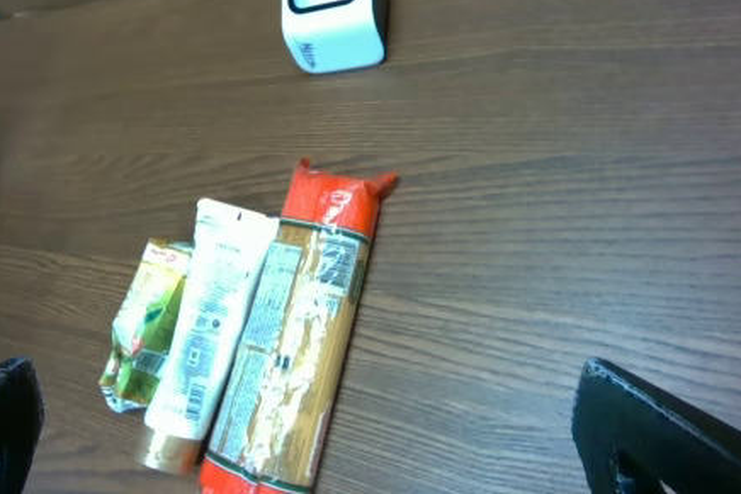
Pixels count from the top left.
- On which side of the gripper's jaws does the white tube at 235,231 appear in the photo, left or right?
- Left
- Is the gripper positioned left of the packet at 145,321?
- No
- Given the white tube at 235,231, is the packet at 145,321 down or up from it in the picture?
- Down
